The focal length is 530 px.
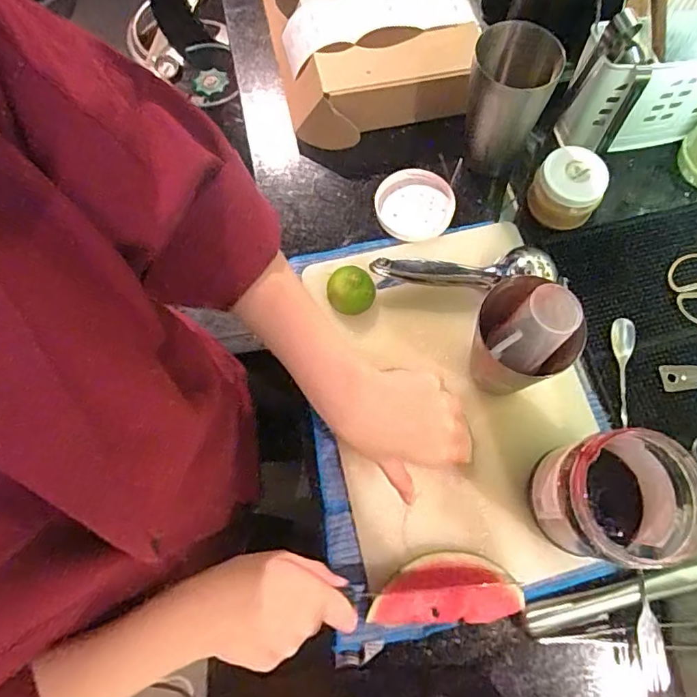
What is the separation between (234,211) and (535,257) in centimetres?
30.7

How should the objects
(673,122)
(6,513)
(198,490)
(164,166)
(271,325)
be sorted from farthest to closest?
(673,122), (198,490), (271,325), (164,166), (6,513)

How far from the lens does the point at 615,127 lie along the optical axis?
0.561 metres

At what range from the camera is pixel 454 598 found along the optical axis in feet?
1.554

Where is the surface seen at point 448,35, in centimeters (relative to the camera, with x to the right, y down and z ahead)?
(11.8, -37.0, 57.8)

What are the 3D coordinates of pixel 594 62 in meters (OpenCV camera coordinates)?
(0.241, -0.280, 0.468)

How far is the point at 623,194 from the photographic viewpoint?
59.7cm

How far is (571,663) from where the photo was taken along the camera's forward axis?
475 millimetres

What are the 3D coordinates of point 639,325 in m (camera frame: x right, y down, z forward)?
(0.313, -0.025, 0.544)

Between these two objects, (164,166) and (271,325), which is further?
(271,325)

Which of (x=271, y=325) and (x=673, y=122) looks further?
(x=673, y=122)

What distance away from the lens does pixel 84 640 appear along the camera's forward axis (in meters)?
0.383

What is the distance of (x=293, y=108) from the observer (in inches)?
24.56

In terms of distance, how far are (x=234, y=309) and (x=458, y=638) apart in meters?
0.346

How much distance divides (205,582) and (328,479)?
14.5 centimetres

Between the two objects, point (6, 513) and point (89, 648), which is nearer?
point (6, 513)

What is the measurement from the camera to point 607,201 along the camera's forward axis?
599 millimetres

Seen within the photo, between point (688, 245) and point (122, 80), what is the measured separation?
57.7 cm

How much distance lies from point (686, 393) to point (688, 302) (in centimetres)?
10.4

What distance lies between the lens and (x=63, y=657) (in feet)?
1.233

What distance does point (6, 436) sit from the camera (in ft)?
0.757

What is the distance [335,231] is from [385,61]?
20.4cm

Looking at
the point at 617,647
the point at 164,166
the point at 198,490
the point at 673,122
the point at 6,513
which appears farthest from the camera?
the point at 673,122
